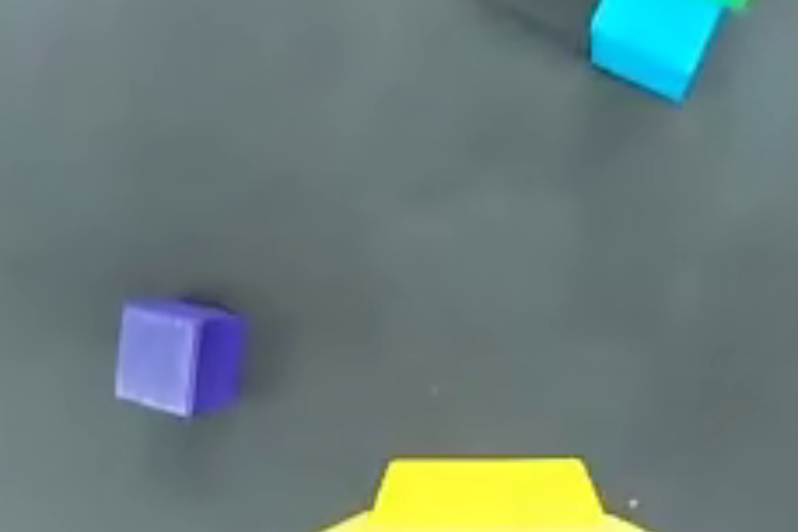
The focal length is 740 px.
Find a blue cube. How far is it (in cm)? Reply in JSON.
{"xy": [649, 22], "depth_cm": 18.8}
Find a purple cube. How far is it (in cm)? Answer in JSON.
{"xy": [176, 344], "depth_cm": 20.5}
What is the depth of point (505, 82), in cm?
22.3
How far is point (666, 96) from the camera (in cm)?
21.5
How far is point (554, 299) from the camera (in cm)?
21.7
